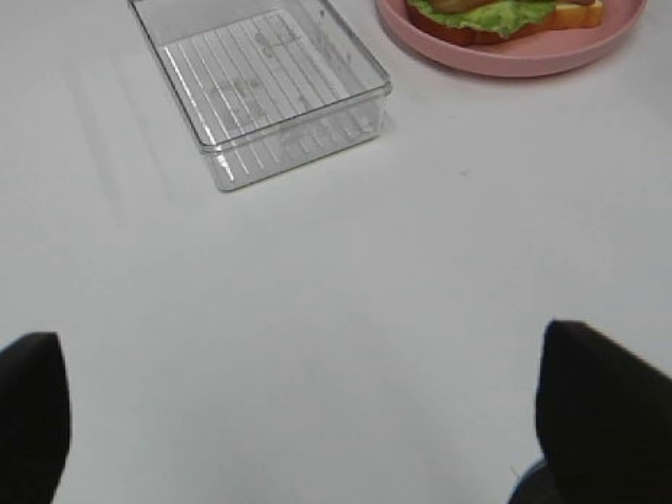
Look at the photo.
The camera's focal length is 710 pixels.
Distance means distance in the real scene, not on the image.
The Euclidean distance from point [277, 261] to point [500, 301] measures 13.3cm.
From the lens, point [500, 301] is about 41.9cm away.
Seen from the camera, of point [45, 451] and point [246, 222] the further one is point [246, 222].
Measured from the camera, point [277, 261] is 43.9cm away.
Depth comparison of point [582, 197] and point [649, 29]: the farther is point [649, 29].
